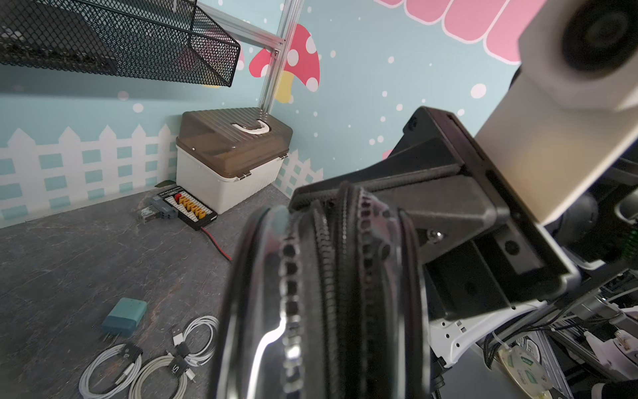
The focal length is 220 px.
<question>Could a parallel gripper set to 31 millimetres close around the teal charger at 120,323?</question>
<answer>No</answer>
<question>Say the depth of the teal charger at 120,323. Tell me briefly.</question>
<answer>I'd estimate 352 millimetres.</answer>
